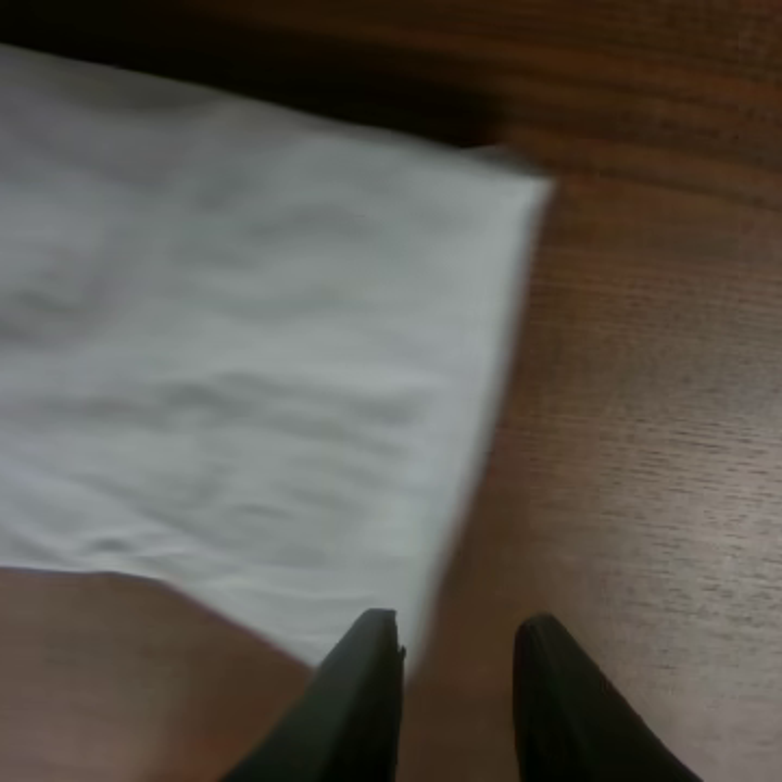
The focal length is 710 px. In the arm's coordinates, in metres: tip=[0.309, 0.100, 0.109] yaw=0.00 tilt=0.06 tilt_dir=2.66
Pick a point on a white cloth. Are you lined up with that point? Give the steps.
White cloth: pixel (144, 289)
Spot straight below the gripper: (479, 351)
Gap right in the picture ≈ -0.097 m
Gap up in the picture ≈ 0.017 m
Picture right, in the arm's axes = (cos(yaw), sin(yaw)) = (cos(0.00), sin(0.00)) = (1.000, 0.000)
Picture up, in the arm's axes = (-sin(yaw), cos(yaw)) = (0.000, 1.000)
Move = gap right · picture right + gap up · picture up = -0.097 · (1.000, 0.000) + 0.017 · (0.000, 1.000) = (-0.097, 0.017) m
New position = tip + move = (0.309, 0.100) + (-0.097, 0.017) = (0.212, 0.117) m
Length of the move = √((-0.097)² + 0.017²) = 0.098 m
Lined up (within 0.02 m)? 0.098 ≥ 0.02, so no
